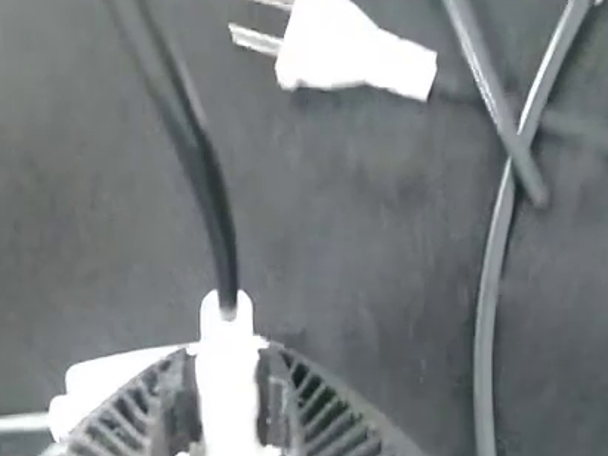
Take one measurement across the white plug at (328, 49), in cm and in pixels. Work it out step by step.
Real span: about 2.3 cm
Endpoints: (305, 86), (356, 6)
Span in the image = sqrt((356 - 305)^2 + (86 - 6)^2) = 95 px
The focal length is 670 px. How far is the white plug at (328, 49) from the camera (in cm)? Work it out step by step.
Distance = focal length * real span / span in the image = 670 * 2.3 / 95 = 16.2 cm
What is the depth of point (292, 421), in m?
0.109
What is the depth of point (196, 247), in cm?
17.7
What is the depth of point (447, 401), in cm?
16.4
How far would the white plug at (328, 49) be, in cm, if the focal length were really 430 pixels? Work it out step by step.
Distance = focal length * real span / span in the image = 430 * 2.3 / 95 = 10.4 cm
